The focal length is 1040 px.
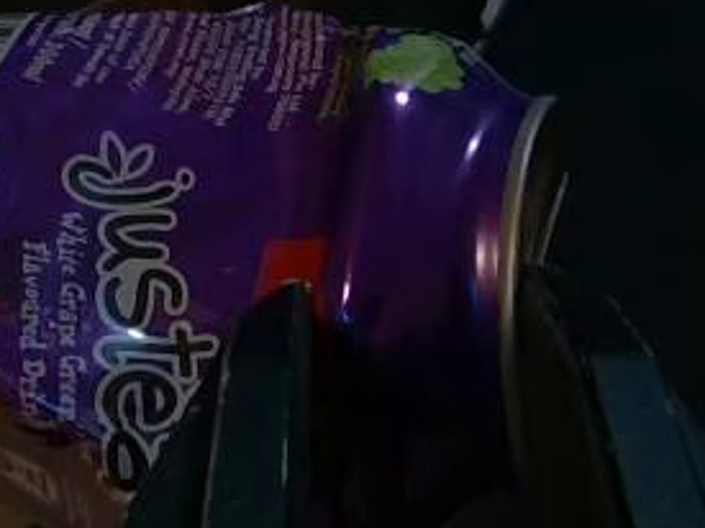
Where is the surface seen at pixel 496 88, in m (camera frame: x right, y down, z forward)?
(0.017, -0.021, 0.124)

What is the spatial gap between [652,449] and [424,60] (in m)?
0.06

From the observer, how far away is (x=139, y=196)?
119 mm

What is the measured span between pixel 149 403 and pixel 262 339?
0.077 ft

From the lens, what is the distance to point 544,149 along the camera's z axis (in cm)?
12.0

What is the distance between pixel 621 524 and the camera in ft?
0.25

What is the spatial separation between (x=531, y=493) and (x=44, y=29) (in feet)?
0.29

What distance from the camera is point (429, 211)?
11.1 cm

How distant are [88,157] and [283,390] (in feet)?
0.16

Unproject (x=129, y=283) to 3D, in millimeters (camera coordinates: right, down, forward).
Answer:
(-25, 2, 116)

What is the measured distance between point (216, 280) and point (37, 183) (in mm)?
25

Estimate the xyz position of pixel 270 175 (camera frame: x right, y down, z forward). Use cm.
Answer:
(-0.9, -1.0, 11.9)

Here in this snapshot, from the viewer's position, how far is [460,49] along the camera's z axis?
131mm

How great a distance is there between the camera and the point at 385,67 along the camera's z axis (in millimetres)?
124

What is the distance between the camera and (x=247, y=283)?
0.12 meters

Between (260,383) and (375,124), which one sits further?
(375,124)

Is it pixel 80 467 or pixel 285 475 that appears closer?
pixel 285 475

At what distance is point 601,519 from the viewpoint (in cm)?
7.8

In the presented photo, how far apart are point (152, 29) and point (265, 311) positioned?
0.177 feet

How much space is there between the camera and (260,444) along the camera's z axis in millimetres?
82

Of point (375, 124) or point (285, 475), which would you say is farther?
point (375, 124)
